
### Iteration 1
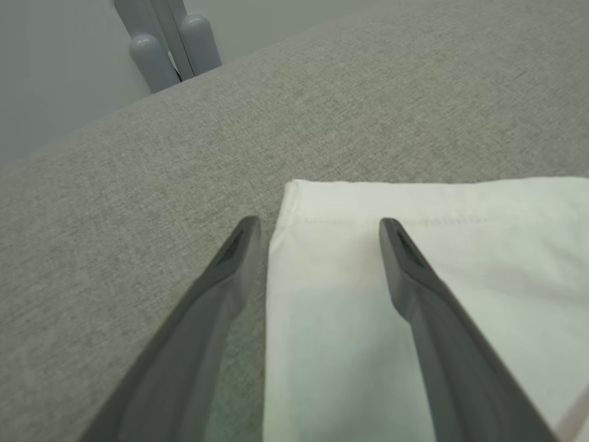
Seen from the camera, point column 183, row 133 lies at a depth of 141mm.

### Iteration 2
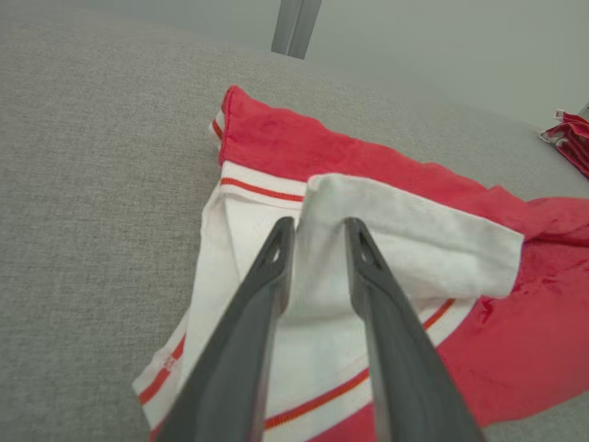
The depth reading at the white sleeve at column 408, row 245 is 132mm.
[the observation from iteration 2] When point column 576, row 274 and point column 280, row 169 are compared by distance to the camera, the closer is point column 280, row 169.

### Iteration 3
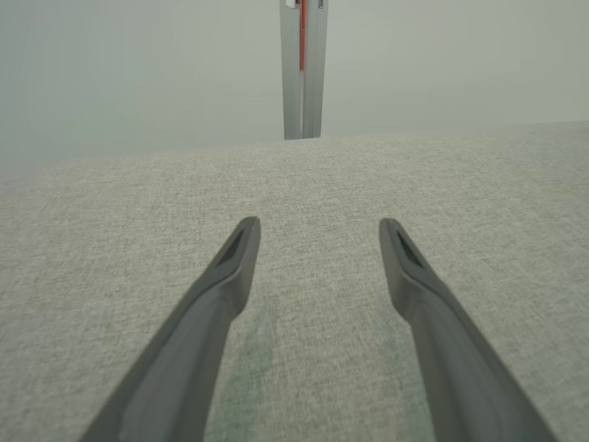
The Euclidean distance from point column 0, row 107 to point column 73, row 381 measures 575mm.
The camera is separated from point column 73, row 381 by 102mm.
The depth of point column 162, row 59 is 471mm.
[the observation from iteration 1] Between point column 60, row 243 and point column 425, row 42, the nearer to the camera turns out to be point column 60, row 243.
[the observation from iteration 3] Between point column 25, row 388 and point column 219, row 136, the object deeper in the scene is point column 219, row 136.
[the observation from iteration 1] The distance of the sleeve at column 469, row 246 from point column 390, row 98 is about 82mm.
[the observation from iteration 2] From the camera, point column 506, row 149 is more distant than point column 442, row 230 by 216mm.
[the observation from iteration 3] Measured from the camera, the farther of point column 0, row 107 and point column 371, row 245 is point column 0, row 107.
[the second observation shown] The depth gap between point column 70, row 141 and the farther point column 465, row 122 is 206mm.
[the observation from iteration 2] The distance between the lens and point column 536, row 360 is 149mm.
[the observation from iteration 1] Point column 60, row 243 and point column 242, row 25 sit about 433mm from each other.
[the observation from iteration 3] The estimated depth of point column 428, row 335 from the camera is 67mm.
